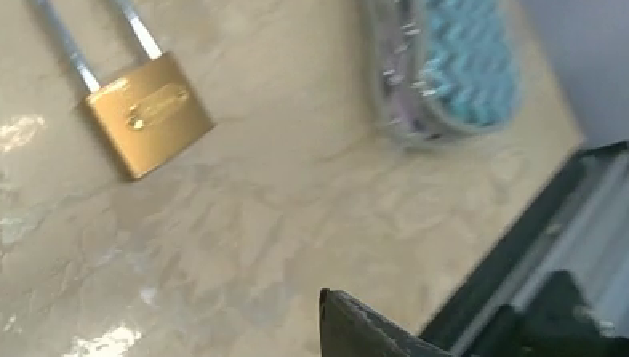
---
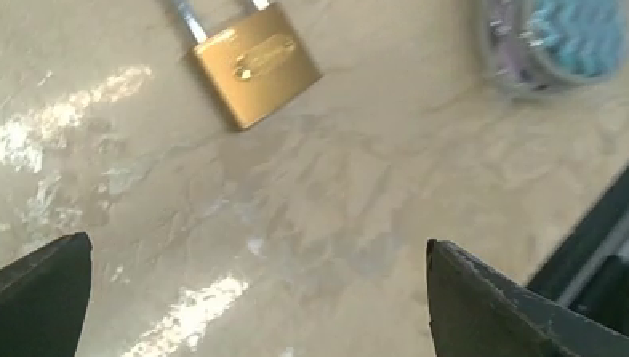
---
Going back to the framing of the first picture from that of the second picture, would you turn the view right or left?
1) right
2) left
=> 1)
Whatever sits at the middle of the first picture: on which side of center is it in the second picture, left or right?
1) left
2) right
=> 2)
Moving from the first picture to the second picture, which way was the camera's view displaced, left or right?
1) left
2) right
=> 1)
